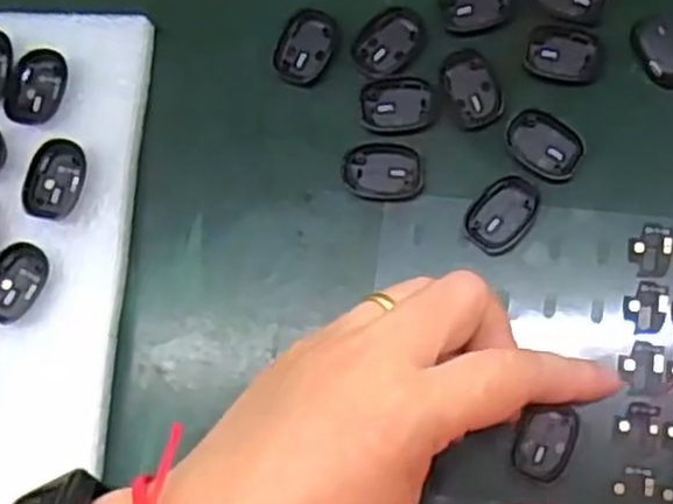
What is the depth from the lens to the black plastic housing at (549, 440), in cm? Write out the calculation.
Opposite edges: (545, 406), (545, 482)
Actual span across the line of sight ~ 2.5 cm
Span in the image = 482 - 406 = 76 px
Focal length ~ 840 px
Depth = focal length * actual span / span in the image = 840 * 2.5 / 76 = 27.6 cm
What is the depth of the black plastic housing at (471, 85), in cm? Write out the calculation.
Opposite edges: (454, 52), (487, 125)
Actual span across the line of sight ~ 2.9 cm
Span in the image = sqrt((487 - 454)**2 + (125 - 52)**2) = 80 px
Depth = focal length * actual span / span in the image = 840 * 2.9 / 80 = 30.4 cm
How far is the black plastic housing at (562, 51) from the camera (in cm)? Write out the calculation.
Opposite edges: (525, 56), (600, 56)
Actual span across the line of sight ~ 2.7 cm
Span in the image = 600 - 525 = 75 px
Depth = focal length * actual span / span in the image = 840 * 2.7 / 75 = 30.2 cm
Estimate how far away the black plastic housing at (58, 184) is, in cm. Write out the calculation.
Opposite edges: (55, 139), (55, 219)
Actual span across the line of sight ~ 2.8 cm
Span in the image = 219 - 139 = 80 px
Depth = focal length * actual span / span in the image = 840 * 2.8 / 80 = 29.4 cm
